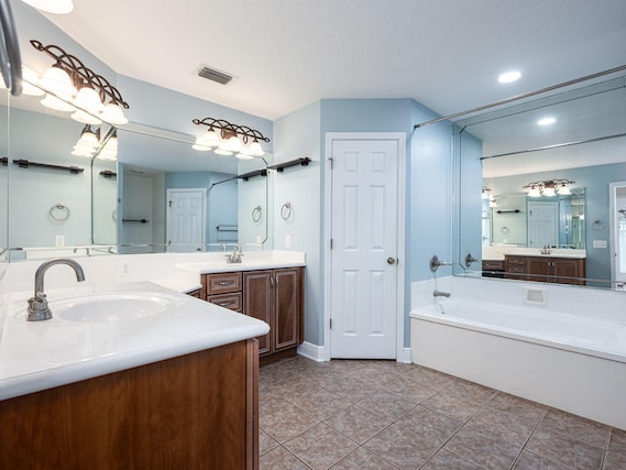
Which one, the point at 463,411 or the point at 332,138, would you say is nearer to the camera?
the point at 463,411

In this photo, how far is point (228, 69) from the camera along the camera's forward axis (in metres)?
2.46

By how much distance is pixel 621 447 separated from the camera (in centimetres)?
166

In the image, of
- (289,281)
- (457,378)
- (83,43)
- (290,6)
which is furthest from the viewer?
(289,281)

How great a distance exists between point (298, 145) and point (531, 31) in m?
1.98

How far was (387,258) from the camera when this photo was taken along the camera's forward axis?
2.89m

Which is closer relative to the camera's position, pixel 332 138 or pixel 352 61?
pixel 352 61

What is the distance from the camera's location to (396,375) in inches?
101

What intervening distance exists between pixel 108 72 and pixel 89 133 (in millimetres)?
604

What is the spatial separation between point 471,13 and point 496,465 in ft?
7.93

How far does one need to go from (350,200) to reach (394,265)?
2.36 feet

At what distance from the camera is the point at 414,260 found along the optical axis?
2917mm

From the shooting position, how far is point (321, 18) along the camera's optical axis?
186 cm

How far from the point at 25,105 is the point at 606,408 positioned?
3689 mm

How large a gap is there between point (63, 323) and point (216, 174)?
2136 mm

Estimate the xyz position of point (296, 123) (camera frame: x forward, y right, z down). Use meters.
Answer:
(3.21, -0.16, -1.12)

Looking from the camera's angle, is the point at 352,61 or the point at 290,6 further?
the point at 352,61

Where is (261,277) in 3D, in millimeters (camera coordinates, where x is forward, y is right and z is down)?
(2773, -445, 372)

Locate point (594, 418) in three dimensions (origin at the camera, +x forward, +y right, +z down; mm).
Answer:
(1895, 1719, 1120)

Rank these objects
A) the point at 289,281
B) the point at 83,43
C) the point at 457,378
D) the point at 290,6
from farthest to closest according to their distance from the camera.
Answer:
the point at 289,281, the point at 457,378, the point at 83,43, the point at 290,6

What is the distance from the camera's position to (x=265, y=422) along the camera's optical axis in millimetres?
1948

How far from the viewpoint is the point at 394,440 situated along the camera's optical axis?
175 centimetres

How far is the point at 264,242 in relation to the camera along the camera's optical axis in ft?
11.1
